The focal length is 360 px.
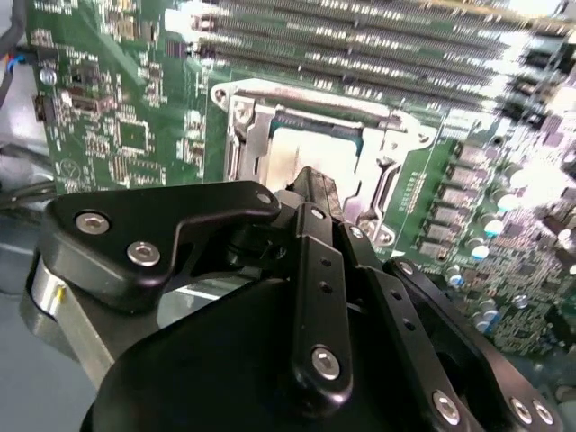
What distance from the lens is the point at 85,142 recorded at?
0.627 ft

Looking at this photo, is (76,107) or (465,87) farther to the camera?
(76,107)

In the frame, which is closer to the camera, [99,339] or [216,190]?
[99,339]

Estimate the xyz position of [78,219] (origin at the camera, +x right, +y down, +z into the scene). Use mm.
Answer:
(-42, 1, 72)

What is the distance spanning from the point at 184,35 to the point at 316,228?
3.90 inches

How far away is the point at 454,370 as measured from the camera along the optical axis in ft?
0.31

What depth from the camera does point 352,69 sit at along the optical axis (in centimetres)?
15.1

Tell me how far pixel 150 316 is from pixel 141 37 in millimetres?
138

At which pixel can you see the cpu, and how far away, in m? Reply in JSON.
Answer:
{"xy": [297, 153], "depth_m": 0.166}

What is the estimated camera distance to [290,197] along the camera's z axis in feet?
0.43

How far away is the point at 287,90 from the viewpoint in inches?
6.26

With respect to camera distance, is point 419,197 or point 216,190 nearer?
point 216,190

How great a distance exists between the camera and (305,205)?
121mm

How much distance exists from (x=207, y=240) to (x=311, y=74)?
9.4cm

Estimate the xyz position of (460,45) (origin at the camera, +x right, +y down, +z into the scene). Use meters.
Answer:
(0.069, -0.066, 0.140)

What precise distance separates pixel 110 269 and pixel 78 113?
0.15 m

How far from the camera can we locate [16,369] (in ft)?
0.54

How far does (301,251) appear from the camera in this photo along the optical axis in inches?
3.67
